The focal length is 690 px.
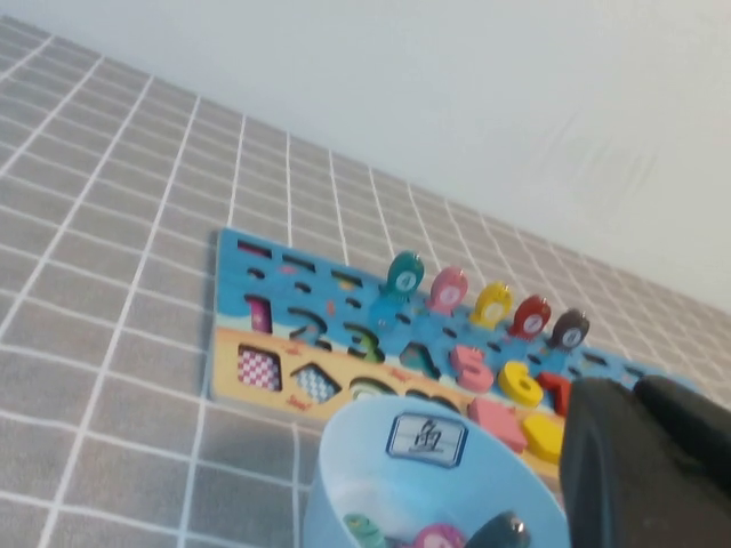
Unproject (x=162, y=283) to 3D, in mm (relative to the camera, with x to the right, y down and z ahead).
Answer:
(-127, 1, 433)

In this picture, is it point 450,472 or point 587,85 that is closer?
point 450,472

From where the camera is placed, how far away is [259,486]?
0.323m

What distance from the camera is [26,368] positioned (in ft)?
1.073

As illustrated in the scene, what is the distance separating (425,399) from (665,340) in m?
0.415

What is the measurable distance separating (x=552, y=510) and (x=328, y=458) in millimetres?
105

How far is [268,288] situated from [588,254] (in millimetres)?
558

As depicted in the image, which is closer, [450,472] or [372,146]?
[450,472]

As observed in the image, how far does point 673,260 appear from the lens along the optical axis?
928mm

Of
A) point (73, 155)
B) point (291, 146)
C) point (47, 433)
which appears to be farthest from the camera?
point (291, 146)

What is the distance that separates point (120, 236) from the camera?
45.9cm

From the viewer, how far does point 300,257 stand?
53.4cm

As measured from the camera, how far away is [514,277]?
714 mm

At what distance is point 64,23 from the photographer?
71.9 cm

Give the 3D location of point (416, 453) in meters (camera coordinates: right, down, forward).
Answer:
(0.025, 0.086, 0.350)

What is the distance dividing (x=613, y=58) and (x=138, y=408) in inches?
26.50

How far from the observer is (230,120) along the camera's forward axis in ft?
2.500
